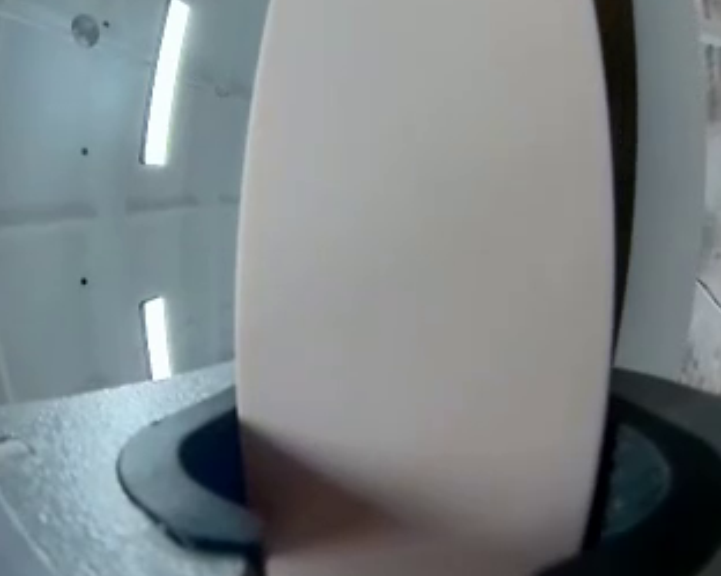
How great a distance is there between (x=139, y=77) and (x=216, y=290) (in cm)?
279.0

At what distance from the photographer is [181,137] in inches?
134.47

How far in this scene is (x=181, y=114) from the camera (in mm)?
3298

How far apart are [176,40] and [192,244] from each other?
8.129 feet

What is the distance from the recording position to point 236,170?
14.863ft

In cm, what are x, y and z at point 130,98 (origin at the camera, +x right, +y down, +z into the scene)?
(-216.5, -154.9, 263.2)

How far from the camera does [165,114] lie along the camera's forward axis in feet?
7.156

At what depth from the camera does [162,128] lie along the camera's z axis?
220.4 cm

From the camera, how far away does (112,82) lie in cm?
239.0

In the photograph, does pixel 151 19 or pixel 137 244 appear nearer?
pixel 151 19

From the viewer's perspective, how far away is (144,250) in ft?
11.071

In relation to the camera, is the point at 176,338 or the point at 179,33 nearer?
the point at 179,33

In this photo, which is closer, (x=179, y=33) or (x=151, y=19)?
(x=179, y=33)

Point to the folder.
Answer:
(428, 237)

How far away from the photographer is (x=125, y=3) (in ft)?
6.971

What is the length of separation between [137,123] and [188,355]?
2753mm

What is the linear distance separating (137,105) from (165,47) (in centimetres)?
106.2

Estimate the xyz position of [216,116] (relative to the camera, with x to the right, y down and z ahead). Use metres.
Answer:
(-1.824, -1.957, 3.807)
